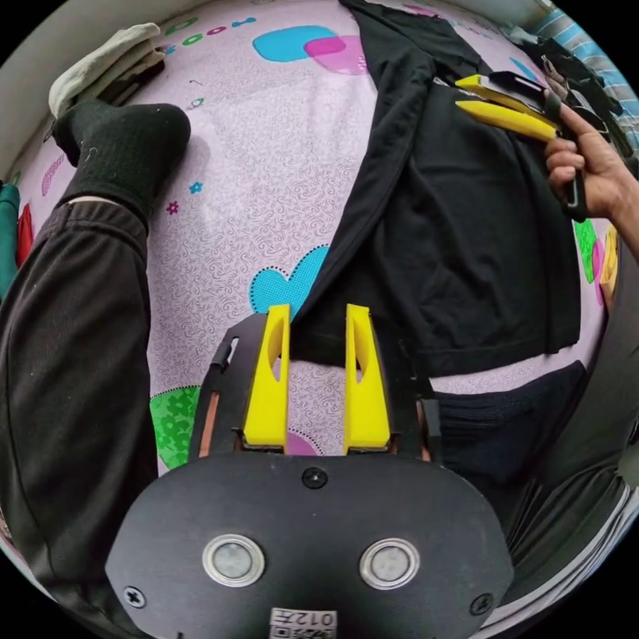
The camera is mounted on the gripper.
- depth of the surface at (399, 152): 18.6 centimeters
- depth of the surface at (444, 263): 20.6 centimeters
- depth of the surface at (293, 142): 18.7 centimeters
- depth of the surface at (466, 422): 20.8 centimeters
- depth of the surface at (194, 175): 18.5 centimeters
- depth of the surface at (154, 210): 18.7 centimeters
